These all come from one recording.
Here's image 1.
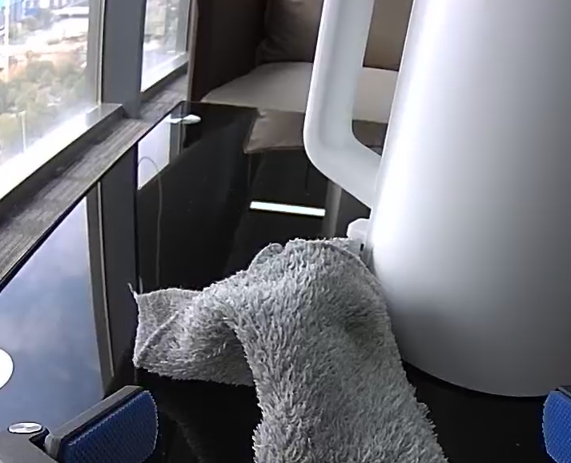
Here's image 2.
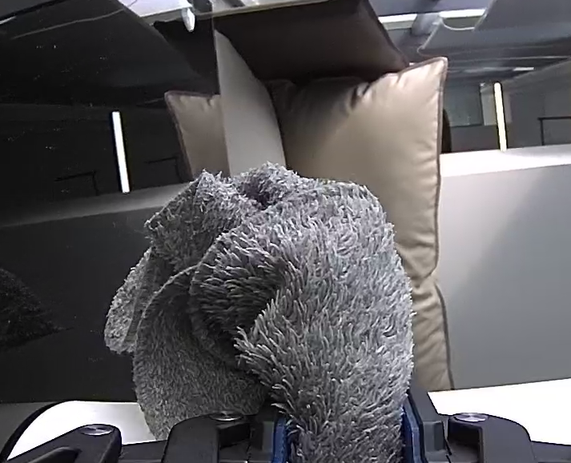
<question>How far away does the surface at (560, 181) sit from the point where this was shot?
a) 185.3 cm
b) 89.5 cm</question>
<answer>a)</answer>
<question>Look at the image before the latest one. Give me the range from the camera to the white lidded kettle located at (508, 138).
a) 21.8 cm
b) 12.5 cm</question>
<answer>a)</answer>
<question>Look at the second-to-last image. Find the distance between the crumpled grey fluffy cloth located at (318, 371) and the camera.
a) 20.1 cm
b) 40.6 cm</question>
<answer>a)</answer>
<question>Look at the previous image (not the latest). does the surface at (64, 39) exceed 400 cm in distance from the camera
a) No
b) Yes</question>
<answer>a)</answer>
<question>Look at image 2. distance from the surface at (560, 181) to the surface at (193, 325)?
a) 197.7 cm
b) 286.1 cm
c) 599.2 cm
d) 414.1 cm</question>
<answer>a)</answer>
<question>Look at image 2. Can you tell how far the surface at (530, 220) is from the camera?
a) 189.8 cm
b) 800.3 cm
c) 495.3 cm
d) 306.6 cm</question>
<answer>a)</answer>
